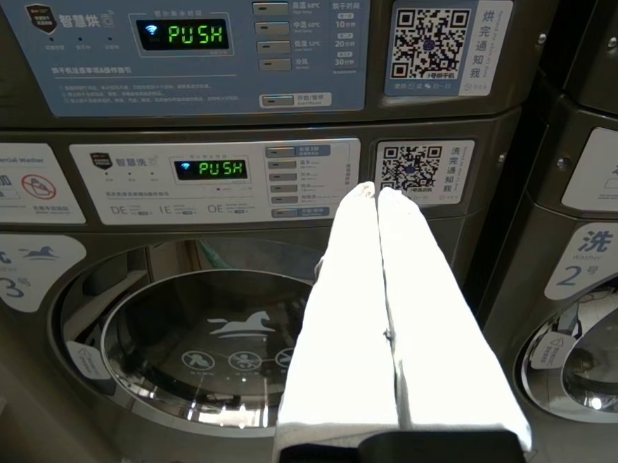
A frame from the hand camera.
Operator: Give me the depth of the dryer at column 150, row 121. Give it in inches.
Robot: 16.8
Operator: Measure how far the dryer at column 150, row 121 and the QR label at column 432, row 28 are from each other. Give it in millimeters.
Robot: 264
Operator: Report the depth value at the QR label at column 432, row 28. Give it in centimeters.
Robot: 39.2
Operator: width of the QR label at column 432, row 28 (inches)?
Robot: 2.5
